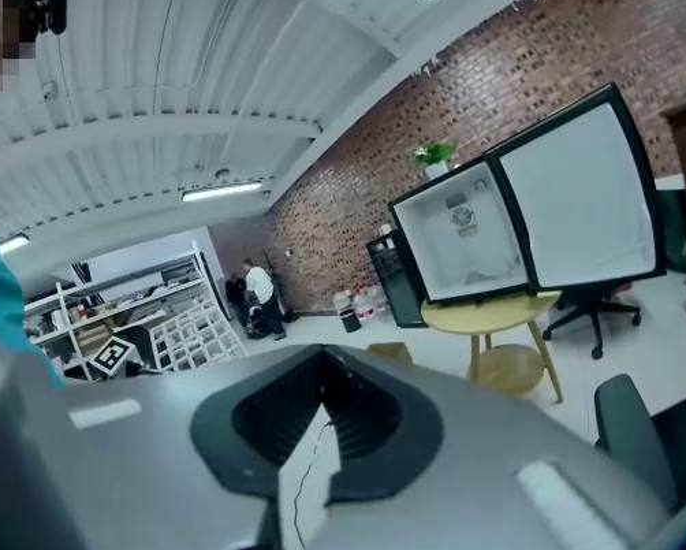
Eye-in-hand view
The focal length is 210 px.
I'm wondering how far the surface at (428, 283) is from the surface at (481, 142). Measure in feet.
5.7
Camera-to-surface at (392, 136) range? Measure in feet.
6.8
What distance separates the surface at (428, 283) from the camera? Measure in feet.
3.1
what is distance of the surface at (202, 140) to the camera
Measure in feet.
5.7
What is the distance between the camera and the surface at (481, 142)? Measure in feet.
5.1
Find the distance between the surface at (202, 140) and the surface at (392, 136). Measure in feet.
7.5
